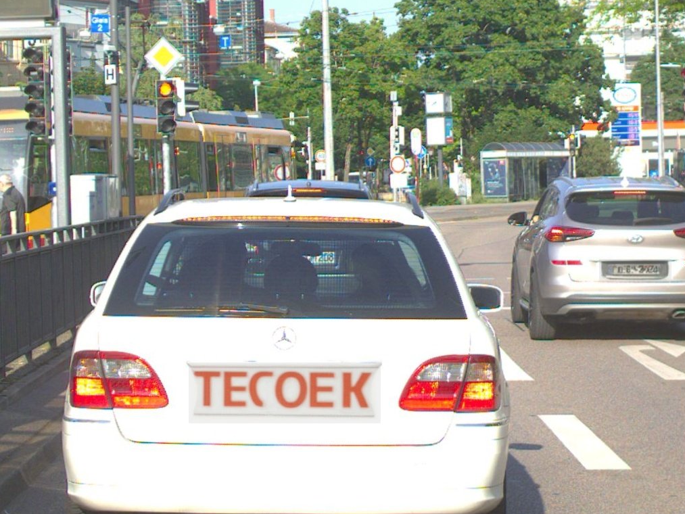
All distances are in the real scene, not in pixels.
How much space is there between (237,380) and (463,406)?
1.10 meters

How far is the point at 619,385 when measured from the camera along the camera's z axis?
18252mm

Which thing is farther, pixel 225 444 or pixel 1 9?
pixel 1 9

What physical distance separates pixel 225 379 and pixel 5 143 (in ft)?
133

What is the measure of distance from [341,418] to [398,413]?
216mm

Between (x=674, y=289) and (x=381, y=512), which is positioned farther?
(x=674, y=289)

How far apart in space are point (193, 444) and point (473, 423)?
104 cm

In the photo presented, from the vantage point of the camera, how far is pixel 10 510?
10.6 m

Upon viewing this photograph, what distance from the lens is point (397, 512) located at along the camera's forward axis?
8362 millimetres

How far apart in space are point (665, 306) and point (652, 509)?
11.4m

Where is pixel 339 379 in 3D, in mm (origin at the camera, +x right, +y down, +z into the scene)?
(-12, 442, 8465)

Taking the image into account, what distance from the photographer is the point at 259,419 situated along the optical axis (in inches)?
332

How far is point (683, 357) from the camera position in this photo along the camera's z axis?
68.8 ft

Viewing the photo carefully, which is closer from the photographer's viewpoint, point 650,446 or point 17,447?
point 17,447

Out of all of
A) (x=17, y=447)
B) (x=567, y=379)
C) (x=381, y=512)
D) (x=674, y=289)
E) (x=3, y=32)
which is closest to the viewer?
(x=381, y=512)

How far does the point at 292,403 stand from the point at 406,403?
1.36ft

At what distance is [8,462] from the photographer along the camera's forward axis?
38.9 ft

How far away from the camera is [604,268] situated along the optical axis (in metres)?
22.3

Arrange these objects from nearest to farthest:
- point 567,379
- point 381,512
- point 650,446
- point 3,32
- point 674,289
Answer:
point 381,512
point 650,446
point 567,379
point 3,32
point 674,289

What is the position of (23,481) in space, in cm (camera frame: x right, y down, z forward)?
(-155, 108, 1128)

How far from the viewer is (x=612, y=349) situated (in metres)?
22.0

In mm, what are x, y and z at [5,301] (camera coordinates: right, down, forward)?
(-2191, 285, 15073)

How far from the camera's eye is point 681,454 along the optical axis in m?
13.4
